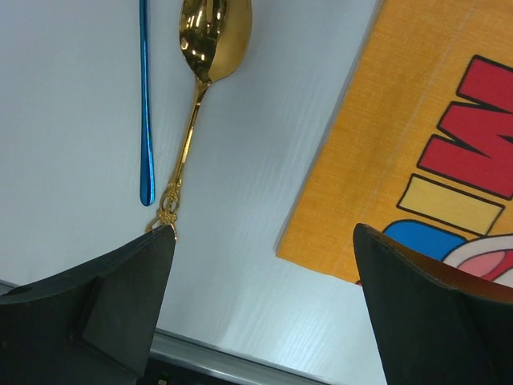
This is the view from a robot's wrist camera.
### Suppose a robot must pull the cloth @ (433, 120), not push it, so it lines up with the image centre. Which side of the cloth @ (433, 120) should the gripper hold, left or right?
left

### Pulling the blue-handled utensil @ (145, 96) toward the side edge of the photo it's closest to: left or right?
left

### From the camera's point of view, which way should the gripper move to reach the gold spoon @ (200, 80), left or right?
left

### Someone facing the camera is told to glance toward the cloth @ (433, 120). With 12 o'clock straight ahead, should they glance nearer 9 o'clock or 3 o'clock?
9 o'clock

